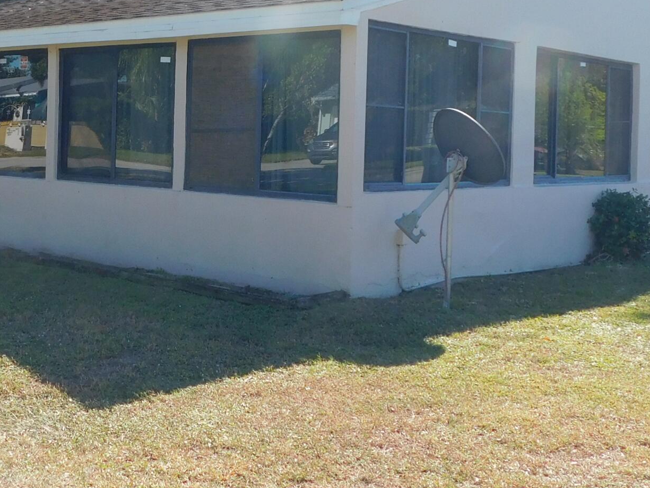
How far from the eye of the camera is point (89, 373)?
6.21m

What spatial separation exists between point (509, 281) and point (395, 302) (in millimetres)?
2013

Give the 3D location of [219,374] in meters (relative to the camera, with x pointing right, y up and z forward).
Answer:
(-0.68, -0.82, 6.37)

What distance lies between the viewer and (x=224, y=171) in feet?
30.0

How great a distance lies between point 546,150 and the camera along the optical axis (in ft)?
36.4

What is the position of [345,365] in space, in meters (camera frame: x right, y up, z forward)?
(0.12, -0.79, 6.72)

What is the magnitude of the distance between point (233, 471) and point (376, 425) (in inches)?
41.6

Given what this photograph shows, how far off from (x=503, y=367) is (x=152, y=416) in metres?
2.59

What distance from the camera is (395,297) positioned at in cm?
880

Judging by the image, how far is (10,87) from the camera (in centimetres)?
1109

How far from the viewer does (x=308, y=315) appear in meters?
7.96

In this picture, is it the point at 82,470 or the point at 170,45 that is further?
the point at 170,45

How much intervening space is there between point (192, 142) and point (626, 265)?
5.47 meters

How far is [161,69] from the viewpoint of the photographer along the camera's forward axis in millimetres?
9551

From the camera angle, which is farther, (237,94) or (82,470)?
(237,94)

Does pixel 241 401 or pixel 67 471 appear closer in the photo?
pixel 67 471

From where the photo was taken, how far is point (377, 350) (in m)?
7.18

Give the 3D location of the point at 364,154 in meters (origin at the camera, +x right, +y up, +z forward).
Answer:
(0.32, 0.76, 8.39)

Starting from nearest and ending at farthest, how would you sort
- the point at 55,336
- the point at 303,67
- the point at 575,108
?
the point at 55,336
the point at 303,67
the point at 575,108

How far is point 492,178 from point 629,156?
15.4 ft

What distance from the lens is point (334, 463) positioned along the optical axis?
489 cm

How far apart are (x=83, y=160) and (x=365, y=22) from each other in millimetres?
3784

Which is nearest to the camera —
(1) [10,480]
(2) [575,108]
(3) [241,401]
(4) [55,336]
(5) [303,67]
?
(1) [10,480]
